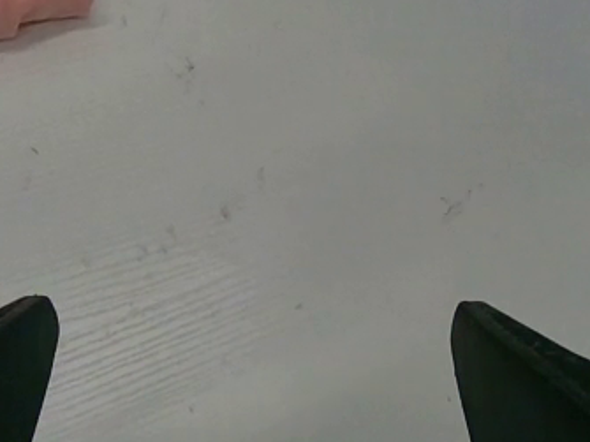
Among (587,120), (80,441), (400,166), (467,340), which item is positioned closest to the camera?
(467,340)

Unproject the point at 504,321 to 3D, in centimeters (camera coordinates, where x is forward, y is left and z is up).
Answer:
(12.7, -3.9, -1.9)

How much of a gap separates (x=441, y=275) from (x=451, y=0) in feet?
0.568

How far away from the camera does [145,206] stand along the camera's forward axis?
0.351 metres

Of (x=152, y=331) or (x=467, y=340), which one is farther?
(x=152, y=331)

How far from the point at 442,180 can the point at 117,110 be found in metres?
0.183

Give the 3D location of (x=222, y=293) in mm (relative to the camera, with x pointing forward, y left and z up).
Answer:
(347, 37, -37)

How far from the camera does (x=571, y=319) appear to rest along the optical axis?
38.6 centimetres

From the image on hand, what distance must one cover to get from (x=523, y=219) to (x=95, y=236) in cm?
23.7

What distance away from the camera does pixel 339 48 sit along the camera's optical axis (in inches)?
15.74

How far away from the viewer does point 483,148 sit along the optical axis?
0.403 m

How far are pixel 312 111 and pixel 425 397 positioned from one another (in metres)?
0.165

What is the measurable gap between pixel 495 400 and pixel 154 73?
0.294 metres

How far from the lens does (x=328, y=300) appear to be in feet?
1.175

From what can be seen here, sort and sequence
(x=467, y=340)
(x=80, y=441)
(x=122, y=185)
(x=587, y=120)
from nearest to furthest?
(x=467, y=340)
(x=80, y=441)
(x=122, y=185)
(x=587, y=120)

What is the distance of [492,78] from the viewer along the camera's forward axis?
0.418 m

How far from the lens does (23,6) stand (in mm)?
334

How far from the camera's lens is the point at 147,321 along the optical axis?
336 millimetres

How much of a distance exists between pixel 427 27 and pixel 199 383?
0.810 ft

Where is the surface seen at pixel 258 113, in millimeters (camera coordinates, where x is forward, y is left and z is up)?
(378, 20, 59)

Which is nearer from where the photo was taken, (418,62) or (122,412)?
(122,412)

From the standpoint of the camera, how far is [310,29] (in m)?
0.399

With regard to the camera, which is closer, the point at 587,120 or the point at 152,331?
the point at 152,331
